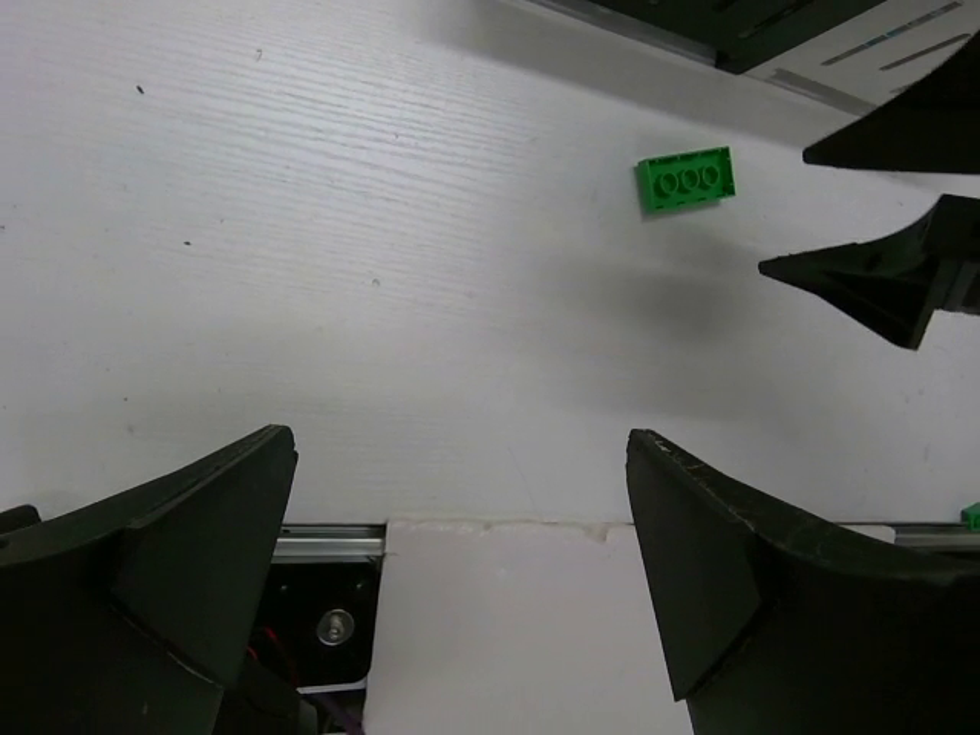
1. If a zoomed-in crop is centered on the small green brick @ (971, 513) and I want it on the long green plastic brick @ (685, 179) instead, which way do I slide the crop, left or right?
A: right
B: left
B
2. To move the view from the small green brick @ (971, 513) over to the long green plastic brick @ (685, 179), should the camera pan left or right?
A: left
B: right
A
